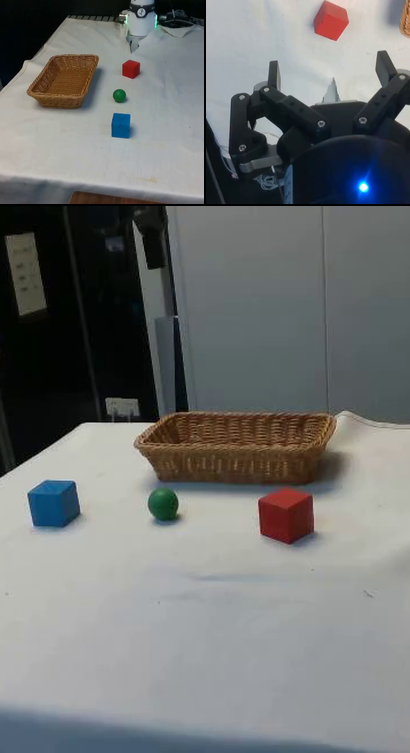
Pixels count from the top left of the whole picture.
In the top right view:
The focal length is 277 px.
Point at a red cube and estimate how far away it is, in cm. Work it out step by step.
Pixel: (330, 20)
Edges: (324, 36), (338, 5)
Span in pixels = √((338 - 324)² + (36 - 5)²) = 34 px
True span ≈ 6.7 cm
Distance = focal length · true span / span in pixels = 277 · 6.7 / 34 = 54.6 cm
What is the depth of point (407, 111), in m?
0.796
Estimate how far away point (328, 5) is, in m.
0.546
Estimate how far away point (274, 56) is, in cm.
65.7
